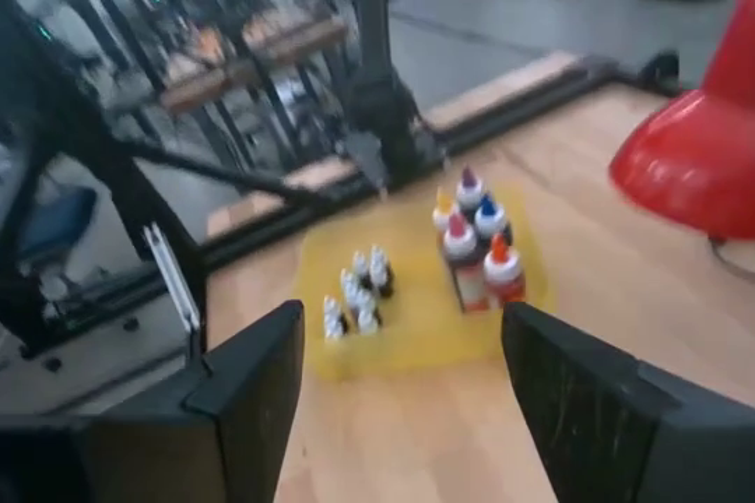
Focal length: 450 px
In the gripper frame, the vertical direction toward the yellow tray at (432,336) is down.
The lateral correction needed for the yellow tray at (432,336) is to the right.
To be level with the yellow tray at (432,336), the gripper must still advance 269 millimetres.
